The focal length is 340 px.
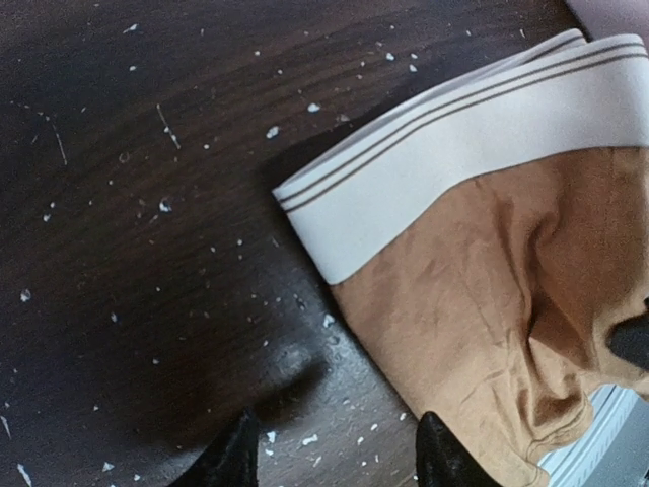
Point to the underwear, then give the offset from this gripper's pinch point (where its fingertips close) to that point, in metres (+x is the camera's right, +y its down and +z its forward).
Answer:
(477, 294), offset (0.060, -0.034, 0.044)

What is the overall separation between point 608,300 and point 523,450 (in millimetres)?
118

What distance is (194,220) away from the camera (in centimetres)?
10.4

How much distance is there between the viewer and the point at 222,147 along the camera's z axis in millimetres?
107

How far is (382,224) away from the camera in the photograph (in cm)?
11.9

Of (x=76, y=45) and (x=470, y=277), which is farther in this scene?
(x=470, y=277)

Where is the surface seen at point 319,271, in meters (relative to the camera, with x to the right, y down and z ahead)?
(-0.005, 0.006, 0.118)

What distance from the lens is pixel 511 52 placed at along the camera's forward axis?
0.17 metres

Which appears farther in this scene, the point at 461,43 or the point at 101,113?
the point at 461,43

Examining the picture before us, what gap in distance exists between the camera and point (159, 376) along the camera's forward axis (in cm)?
10.0

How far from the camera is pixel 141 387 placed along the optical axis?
9.7 cm

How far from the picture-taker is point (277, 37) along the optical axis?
0.11m

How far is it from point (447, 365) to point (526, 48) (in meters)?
0.20

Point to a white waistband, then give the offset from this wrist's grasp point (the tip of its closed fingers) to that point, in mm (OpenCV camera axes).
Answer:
[456,162], offset (49, -89, 36)

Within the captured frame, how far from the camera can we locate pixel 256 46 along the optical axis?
0.359 feet

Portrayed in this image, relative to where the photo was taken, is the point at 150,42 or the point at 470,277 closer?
the point at 150,42

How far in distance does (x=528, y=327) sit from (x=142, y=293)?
0.552 feet

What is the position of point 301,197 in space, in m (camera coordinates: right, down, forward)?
(-0.010, -0.017, 0.105)

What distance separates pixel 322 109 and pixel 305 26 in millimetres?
38
